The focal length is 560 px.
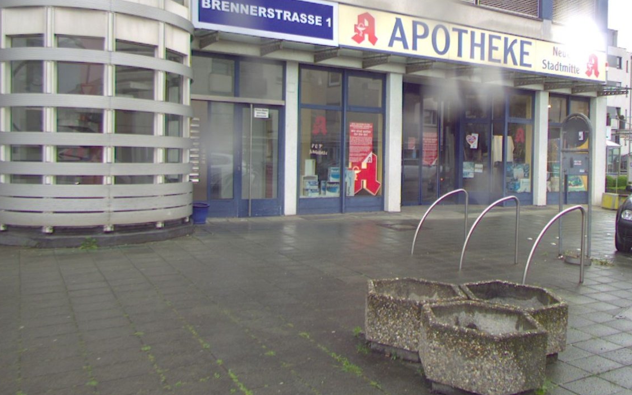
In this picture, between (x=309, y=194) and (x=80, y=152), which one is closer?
(x=80, y=152)

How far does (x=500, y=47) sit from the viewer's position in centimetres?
1348

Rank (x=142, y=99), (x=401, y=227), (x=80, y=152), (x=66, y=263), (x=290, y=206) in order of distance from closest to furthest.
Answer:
1. (x=66, y=263)
2. (x=142, y=99)
3. (x=80, y=152)
4. (x=401, y=227)
5. (x=290, y=206)

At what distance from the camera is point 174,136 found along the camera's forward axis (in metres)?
8.30

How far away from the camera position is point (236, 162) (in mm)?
10902

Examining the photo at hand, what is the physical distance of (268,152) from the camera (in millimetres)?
12832

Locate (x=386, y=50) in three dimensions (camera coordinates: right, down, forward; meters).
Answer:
(1.55, -3.07, 11.92)

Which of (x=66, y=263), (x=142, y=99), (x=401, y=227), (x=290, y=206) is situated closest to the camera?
(x=66, y=263)

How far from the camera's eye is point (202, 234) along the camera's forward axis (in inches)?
358

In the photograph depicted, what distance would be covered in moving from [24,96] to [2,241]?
185cm

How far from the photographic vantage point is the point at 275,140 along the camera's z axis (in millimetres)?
11809

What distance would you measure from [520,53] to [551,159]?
13.0ft

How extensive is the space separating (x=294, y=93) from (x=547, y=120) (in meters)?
7.46

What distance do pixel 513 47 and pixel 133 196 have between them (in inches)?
400

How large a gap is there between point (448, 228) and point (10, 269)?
269 inches

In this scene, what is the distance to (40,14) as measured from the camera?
294 inches

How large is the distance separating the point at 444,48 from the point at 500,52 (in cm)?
183

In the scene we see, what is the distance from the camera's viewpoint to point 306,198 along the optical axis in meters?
11.6

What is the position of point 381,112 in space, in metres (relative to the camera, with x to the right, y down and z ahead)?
(1.50, -1.87, 12.64)

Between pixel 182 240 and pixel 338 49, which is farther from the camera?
pixel 338 49

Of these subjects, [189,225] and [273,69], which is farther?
[273,69]

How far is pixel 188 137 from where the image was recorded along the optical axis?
9484mm

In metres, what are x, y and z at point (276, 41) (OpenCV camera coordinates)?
(-0.76, -2.93, 10.88)
